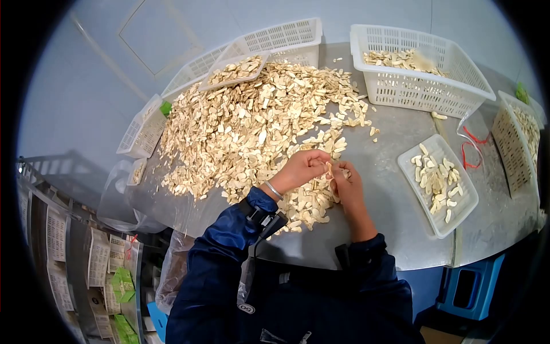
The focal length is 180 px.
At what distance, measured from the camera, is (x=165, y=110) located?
1.15 metres

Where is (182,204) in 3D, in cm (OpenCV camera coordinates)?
(-44.2, 14.8, 65.9)

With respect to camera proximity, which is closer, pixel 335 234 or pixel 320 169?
pixel 320 169

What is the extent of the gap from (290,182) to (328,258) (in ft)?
0.74

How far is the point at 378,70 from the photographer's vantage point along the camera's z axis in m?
0.38

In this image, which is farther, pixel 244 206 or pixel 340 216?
pixel 340 216

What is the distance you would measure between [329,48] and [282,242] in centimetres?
103.6

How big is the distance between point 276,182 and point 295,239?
7.66 inches

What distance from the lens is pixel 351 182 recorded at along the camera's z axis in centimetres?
36.2

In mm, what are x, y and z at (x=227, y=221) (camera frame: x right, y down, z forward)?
(-118, 105, 335)

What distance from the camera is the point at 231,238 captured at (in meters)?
0.33

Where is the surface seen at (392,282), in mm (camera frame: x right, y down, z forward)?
(233, 243, 267)

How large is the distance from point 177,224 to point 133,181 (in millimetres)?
791

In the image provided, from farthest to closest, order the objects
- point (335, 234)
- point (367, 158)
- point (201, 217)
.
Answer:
point (201, 217) → point (367, 158) → point (335, 234)

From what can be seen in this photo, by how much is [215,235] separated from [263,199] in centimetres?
13.0

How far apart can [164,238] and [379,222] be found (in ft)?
6.91

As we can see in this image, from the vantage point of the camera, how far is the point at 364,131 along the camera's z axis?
0.52 metres

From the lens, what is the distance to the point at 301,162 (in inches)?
14.43

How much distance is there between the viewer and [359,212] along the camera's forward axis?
1.104ft

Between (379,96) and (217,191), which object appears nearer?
(379,96)

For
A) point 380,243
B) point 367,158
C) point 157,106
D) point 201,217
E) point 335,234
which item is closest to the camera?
point 380,243

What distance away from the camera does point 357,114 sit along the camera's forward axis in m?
0.55

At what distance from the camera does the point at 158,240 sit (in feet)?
5.42
